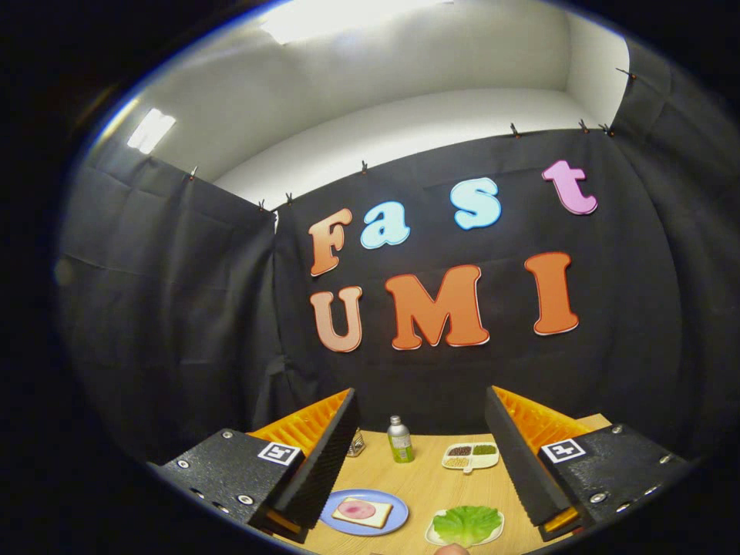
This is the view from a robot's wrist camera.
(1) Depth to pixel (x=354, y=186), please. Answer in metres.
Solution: 1.183
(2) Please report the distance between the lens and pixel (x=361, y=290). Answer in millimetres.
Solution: 1051
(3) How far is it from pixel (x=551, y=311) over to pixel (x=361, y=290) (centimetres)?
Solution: 73.3
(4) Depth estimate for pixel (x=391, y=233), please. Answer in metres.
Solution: 1.003
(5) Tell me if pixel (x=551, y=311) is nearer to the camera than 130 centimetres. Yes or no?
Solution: Yes.
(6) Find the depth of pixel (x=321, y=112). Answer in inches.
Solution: 72.6
